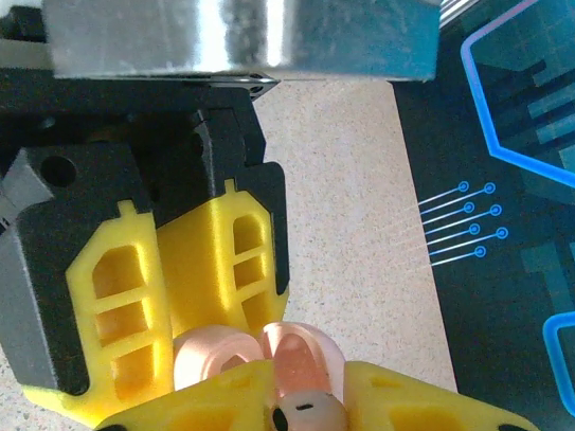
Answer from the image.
<question>Camera distance of the spot at (81,351)?</question>
<answer>About 88 mm from the camera.</answer>
<question>Say the depth of the spot at (302,198).</question>
<answer>It's about 535 mm away.</answer>
<question>Is the spot at (408,211) farther from the camera than the spot at (75,311), or is it the other way around?</question>
<answer>That would be the spot at (408,211).</answer>
<question>How far are the spot at (158,420) and the spot at (75,311) from each other?</question>
<answer>35 mm or so.</answer>
<question>For this image, determine the depth of the spot at (462,275).</question>
<answer>647 mm from the camera.</answer>
<question>How far does the spot at (158,420) lie from the point of view of this shot?</question>
<answer>65 mm or so.</answer>
<question>Give me the direct distance from the spot at (552,265) to the spot at (302,198).</question>
<answer>About 357 mm.</answer>
<question>I want to know how far the spot at (552,265) is from the camera.</question>
<answer>About 551 mm from the camera.</answer>
